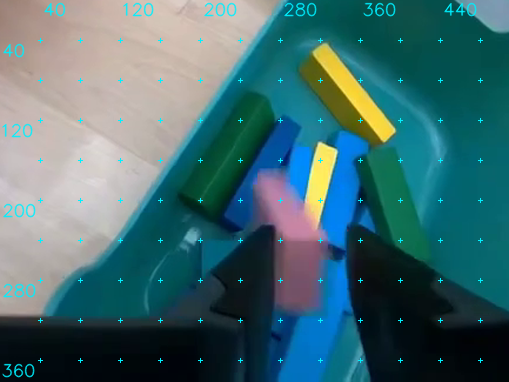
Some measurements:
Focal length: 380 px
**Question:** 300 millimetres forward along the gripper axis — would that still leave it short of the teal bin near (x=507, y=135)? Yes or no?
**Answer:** No.

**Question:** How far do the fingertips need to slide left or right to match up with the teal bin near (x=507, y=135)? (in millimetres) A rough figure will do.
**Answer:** right by 142

